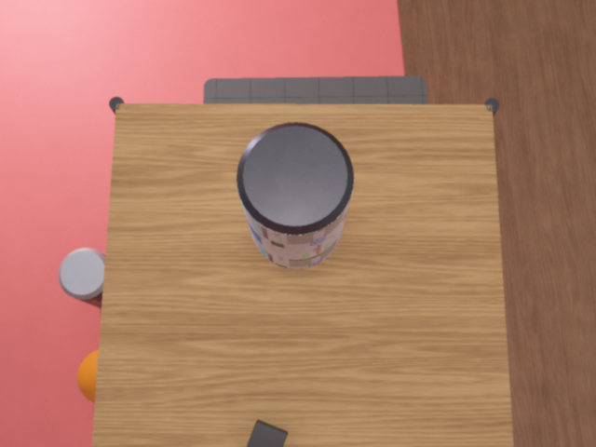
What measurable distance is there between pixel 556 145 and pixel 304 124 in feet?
4.91

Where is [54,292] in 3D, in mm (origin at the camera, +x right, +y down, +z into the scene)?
(-292, 83, 828)

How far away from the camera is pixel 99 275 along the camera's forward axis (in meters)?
0.70

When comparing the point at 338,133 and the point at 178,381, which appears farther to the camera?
the point at 338,133

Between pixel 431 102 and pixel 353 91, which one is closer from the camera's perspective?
pixel 353 91

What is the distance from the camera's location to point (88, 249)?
2.316 ft

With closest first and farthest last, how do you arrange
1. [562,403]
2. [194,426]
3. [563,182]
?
[194,426] < [562,403] < [563,182]

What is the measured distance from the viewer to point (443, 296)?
490mm

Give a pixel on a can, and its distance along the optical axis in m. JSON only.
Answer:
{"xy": [295, 193], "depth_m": 0.381}

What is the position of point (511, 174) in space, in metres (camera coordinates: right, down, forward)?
(0.532, -0.122, 1.721)

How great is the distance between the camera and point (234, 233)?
0.50 metres

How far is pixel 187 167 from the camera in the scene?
0.51 meters

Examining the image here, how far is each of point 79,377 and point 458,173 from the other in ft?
1.58

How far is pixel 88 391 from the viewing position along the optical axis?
2.465 ft

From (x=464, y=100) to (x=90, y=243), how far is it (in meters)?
1.20

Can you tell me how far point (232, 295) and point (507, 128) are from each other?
1414mm

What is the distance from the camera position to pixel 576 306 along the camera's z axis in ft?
5.39

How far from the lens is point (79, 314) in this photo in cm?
82.2
